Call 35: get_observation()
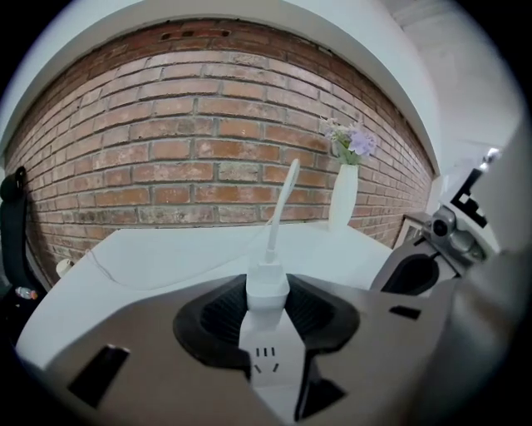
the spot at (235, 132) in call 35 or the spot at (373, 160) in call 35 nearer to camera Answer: spot at (235, 132) in call 35
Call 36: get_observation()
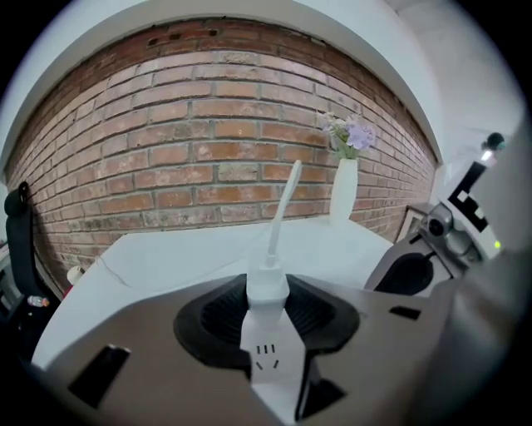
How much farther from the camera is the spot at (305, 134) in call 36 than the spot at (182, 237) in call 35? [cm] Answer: 5.8
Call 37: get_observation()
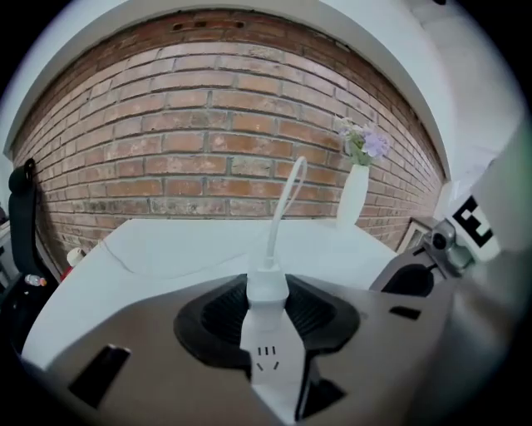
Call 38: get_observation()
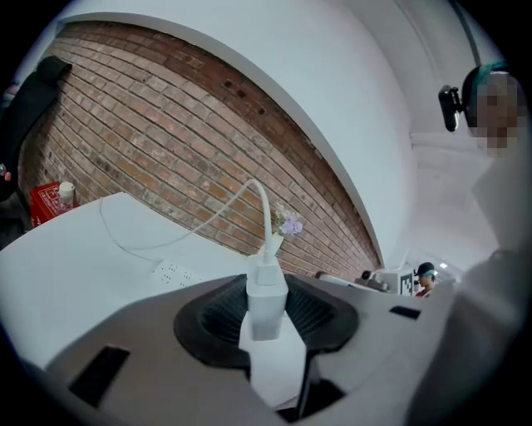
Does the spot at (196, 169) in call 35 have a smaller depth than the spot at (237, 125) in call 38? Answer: Yes
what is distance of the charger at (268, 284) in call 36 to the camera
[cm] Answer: 9.2
